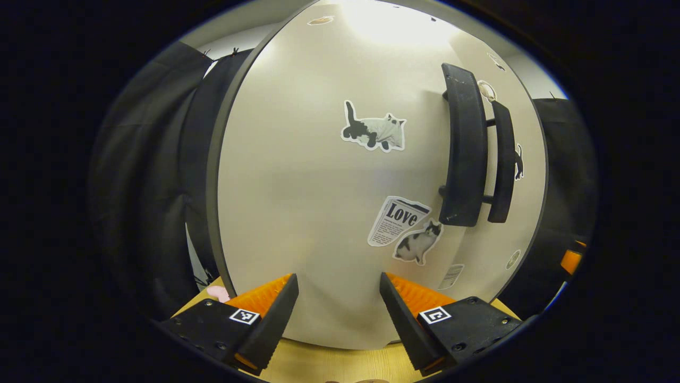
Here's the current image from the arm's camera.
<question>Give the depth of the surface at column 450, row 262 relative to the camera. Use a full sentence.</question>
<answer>The surface at column 450, row 262 appears at a camera distance of 13.3 cm.</answer>
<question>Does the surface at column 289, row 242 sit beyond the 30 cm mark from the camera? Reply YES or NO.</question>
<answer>NO.</answer>
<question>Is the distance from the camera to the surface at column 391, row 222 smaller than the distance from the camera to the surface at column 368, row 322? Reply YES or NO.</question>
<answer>YES.</answer>
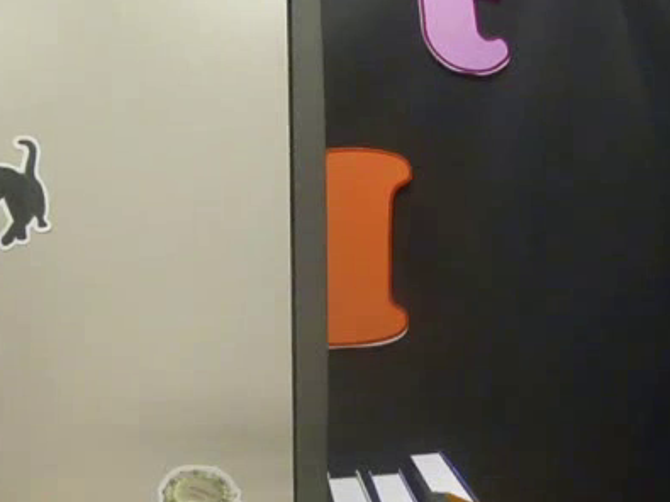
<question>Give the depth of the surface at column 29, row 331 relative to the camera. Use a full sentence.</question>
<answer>The surface at column 29, row 331 appears at a camera distance of 23.5 cm.</answer>
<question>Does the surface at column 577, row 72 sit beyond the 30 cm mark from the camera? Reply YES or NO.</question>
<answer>YES.</answer>
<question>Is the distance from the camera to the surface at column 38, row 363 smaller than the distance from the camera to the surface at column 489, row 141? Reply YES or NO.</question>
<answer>YES.</answer>
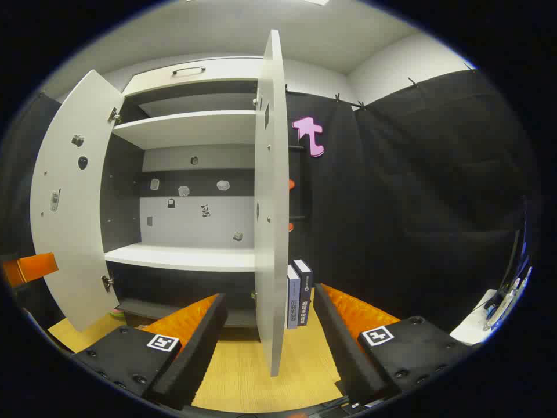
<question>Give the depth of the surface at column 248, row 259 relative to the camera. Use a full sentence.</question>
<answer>The surface at column 248, row 259 appears at a camera distance of 49.9 cm.</answer>
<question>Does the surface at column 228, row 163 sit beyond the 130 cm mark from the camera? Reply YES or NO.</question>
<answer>NO.</answer>
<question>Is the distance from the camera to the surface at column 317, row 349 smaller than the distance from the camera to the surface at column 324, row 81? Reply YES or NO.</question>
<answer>YES.</answer>
